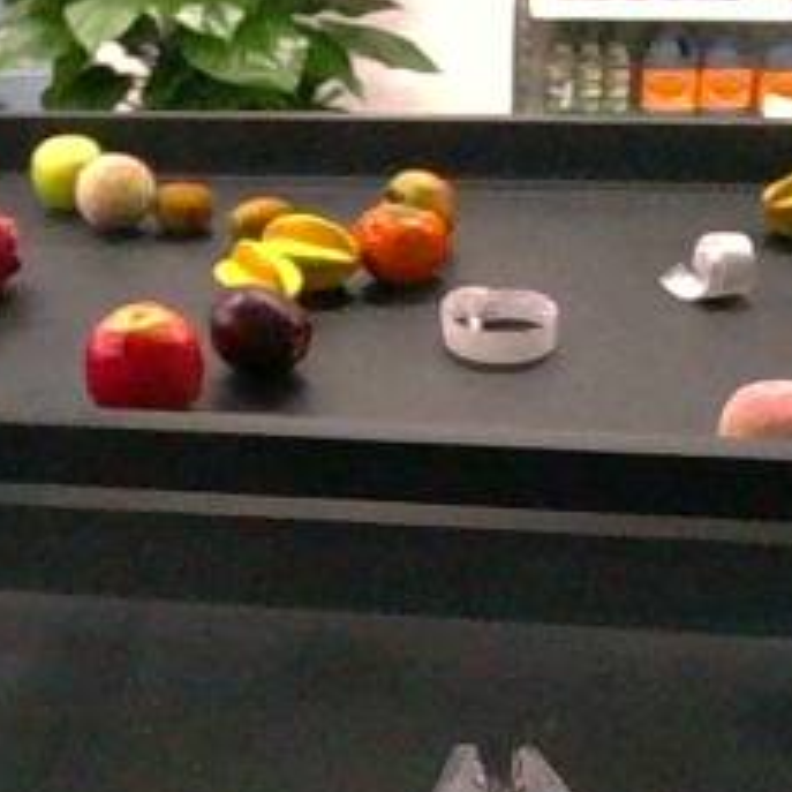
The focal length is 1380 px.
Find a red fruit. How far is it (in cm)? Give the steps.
Position in the image: (146, 351)
Edge pixels: (88, 356), (202, 356)
Span in the image = 202 - 88 = 114 px
Actual span: about 8.9 cm
Distance from the camera = focal length * actual span / span in the image = 1380 * 8.9 / 114 = 107.7 cm
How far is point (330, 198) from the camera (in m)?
1.476
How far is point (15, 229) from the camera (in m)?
1.429
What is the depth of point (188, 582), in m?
0.866
